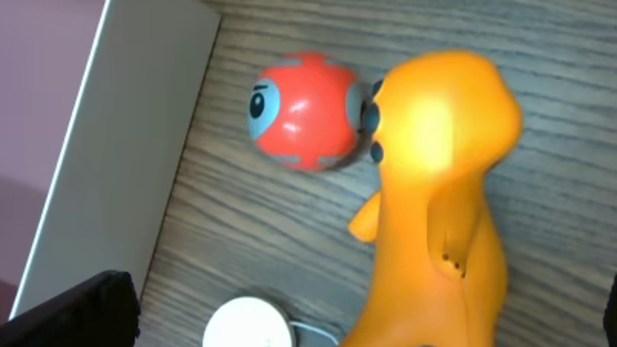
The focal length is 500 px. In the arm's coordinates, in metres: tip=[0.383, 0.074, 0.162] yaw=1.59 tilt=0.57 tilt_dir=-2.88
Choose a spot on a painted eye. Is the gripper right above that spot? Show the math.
Painted eye: pixel (264, 100)
Where the gripper would land: (406, 238)
Offset right in the picture ≈ -0.066 m
Offset up in the picture ≈ 0.059 m
Picture right, in the arm's axes = (cos(yaw), sin(yaw)) = (cos(1.59), sin(1.59)) = (-0.019, 1.000)
Picture up, in the arm's axes = (-sin(yaw), cos(yaw)) = (-1.000, -0.019)
Move = offset right × picture right + offset up × picture up = -0.066 × (-0.019, 1.000) + 0.059 × (-1.000, -0.019) = (-0.058, -0.067) m
Target = tip + move = (0.383, 0.074) + (-0.058, -0.067) = (0.325, 0.007) m
Distance to move = √((-0.058)² + (-0.067)²) = 0.089 m
Lined up (within 0.02 m)? 0.089 ≥ 0.02, so no
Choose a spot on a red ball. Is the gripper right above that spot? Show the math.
Red ball: pixel (304, 103)
Where the gripper would land: (406, 238)
Offset right in the picture ≈ -0.047 m
Offset up in the picture ≈ 0.058 m
Picture right, in the arm's axes = (cos(yaw), sin(yaw)) = (cos(1.59), sin(1.59)) = (-0.019, 1.000)
Picture up, in the arm's axes = (-sin(yaw), cos(yaw)) = (-1.000, -0.019)
Move = offset right × picture right + offset up × picture up = -0.047 × (-0.019, 1.000) + 0.058 × (-1.000, -0.019) = (-0.057, -0.048) m
Target = tip + move = (0.383, 0.074) + (-0.057, -0.048) = (0.326, 0.026) m
Distance to move = √((-0.057)² + (-0.048)²) = 0.075 m
Lined up (within 0.02 m)? 0.075 ≥ 0.02, so no
